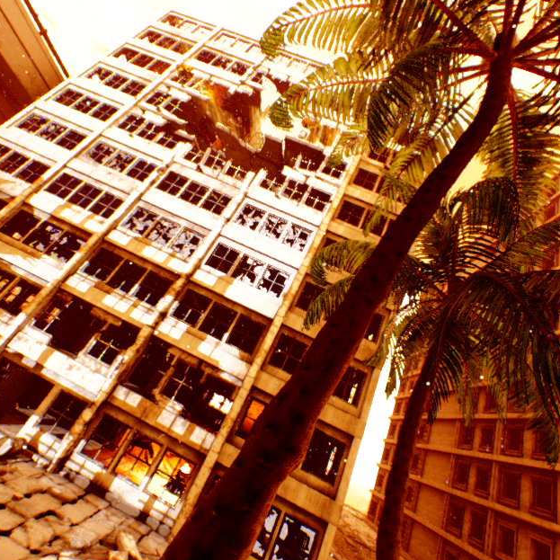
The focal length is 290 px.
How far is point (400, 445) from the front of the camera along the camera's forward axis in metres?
3.46

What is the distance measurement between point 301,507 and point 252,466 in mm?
11500

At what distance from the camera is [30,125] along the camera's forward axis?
2434 centimetres

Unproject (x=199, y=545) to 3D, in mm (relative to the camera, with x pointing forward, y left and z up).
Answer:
(1515, 429, -1403)

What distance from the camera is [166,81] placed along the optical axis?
2060cm

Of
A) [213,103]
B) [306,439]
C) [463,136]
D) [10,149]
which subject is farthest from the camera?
[213,103]

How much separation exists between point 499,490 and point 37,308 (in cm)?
3046

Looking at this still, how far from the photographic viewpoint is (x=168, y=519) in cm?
1008

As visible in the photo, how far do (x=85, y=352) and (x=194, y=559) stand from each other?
44.2 feet

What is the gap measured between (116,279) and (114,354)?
5.34m

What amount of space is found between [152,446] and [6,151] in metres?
19.9

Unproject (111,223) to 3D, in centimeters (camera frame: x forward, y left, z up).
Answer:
(1475, 867, 292)

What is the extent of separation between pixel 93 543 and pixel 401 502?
8960 millimetres

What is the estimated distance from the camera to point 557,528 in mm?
15677

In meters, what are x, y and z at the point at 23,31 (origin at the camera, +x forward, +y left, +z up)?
(18.36, 16.46, 15.93)

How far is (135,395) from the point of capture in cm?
1156

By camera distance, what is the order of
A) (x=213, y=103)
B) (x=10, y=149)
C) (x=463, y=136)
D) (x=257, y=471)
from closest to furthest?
1. (x=257, y=471)
2. (x=463, y=136)
3. (x=10, y=149)
4. (x=213, y=103)

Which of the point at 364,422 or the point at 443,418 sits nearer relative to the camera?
the point at 364,422

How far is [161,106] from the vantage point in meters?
19.2

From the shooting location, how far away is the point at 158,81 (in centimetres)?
2022

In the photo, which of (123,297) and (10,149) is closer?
(123,297)

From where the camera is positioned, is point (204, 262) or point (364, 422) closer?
point (364, 422)

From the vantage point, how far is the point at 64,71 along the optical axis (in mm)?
21513
